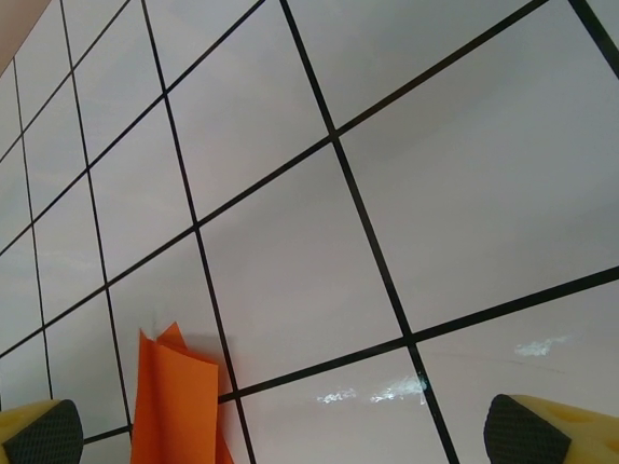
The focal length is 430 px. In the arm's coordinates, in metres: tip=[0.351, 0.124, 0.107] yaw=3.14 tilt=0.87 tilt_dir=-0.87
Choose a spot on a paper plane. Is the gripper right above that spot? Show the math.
Paper plane: pixel (172, 432)
Spot straight below the gripper: (430, 379)
Offset right in the image ≈ -0.147 m
Offset up in the image ≈ -0.036 m
Image right, in the arm's axes = (cos(yaw), sin(yaw)) = (cos(3.14), sin(3.14)) = (-1.000, 0.002)
Image up, in the arm's axes = (-sin(yaw), cos(yaw)) = (-0.002, -1.000)
Move = offset right × image right + offset up × image up = -0.147 × (-1.000, 0.002) + (-0.036) × (-0.002, -1.000) = (0.147, 0.036) m
Target = tip + move = (0.351, 0.124) + (0.147, 0.036) = (0.498, 0.160) m
Length of the move = √(0.147² + 0.036²) = 0.151 m
Lined up (within 0.02 m)? 0.151 ≥ 0.02, so no
